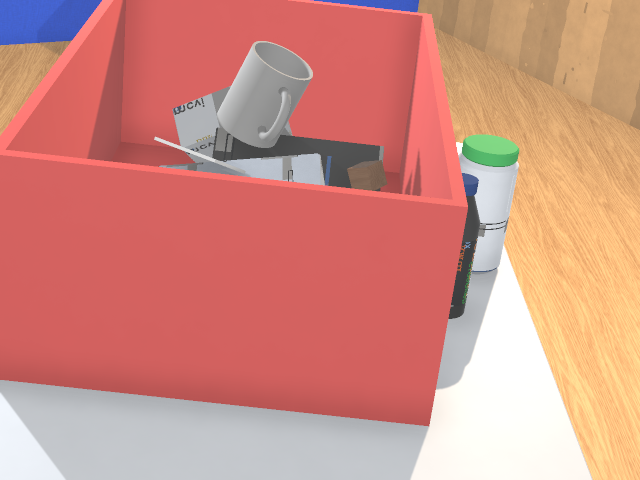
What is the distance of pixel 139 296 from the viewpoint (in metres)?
1.052

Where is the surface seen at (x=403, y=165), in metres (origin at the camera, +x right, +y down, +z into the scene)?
(0.108, -0.097, 1.573)

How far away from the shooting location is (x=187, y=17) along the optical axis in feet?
5.070

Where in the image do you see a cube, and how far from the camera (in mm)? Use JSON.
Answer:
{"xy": [367, 175], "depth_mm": 1378}

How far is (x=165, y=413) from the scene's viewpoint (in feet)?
3.527

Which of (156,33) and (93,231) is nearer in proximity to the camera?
(93,231)

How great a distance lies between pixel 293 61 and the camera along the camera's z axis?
1403mm

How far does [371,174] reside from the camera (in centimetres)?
138.1

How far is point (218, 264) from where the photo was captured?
1.036 metres

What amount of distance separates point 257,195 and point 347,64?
596 mm

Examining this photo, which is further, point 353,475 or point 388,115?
point 388,115

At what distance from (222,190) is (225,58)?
23.43 inches

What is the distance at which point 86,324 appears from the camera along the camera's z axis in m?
1.066

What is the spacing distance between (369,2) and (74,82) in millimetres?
4277

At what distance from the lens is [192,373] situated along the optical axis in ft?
3.560

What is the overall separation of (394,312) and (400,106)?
1.931 ft

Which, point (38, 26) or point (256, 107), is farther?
point (38, 26)

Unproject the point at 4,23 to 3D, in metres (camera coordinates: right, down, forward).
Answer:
(-1.193, -0.819, 4.580)
